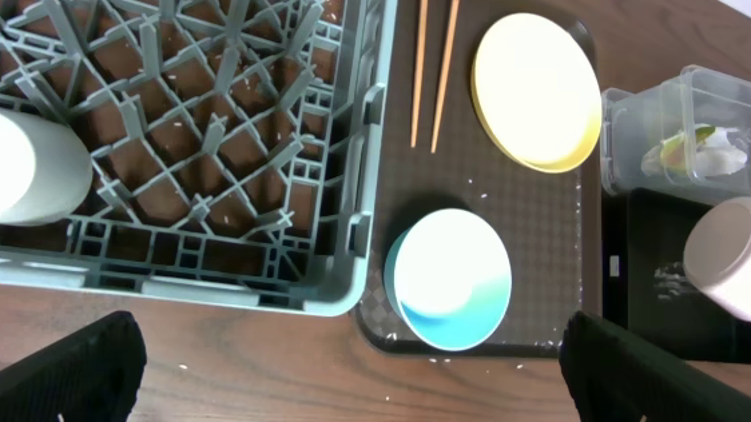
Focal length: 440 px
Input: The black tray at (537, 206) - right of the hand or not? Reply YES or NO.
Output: YES.
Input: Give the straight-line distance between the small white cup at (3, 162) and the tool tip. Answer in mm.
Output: Approximately 223 millimetres.
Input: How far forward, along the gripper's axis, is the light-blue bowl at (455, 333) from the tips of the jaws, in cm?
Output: 21.8 centimetres along the approach axis.
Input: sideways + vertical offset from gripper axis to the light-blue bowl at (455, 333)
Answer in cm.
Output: You'd move 9.7 centimetres right and 22.0 centimetres down.
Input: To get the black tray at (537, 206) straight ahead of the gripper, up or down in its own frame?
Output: Move down.
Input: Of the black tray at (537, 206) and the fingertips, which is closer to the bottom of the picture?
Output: The fingertips are nearer the bottom of the picture than the black tray at (537, 206).
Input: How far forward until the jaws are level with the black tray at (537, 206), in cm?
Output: Around 34.9 centimetres forward.
